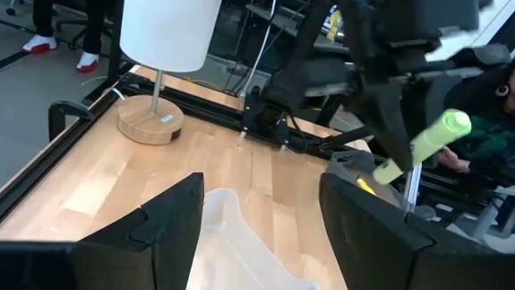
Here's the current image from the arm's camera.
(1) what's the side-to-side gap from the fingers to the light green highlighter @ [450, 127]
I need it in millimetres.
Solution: Right by 148 mm
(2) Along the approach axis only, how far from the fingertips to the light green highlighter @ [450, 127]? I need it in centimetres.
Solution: 10.0 cm
